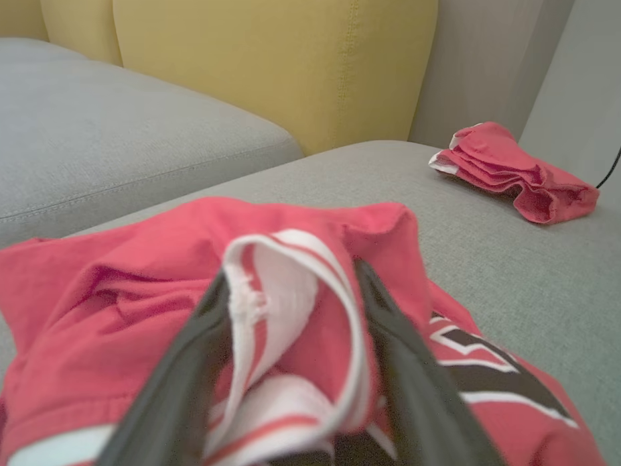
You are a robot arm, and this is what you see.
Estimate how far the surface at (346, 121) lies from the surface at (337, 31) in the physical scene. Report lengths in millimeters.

They're about 155 millimeters apart.

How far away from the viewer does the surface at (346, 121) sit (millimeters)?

657 millimeters, roughly.

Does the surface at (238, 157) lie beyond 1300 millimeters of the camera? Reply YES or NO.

NO

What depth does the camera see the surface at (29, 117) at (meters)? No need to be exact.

About 0.53 meters.

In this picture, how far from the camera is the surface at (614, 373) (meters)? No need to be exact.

The surface at (614, 373) sits about 0.19 meters away.

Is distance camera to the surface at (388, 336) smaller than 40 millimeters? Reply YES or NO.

NO

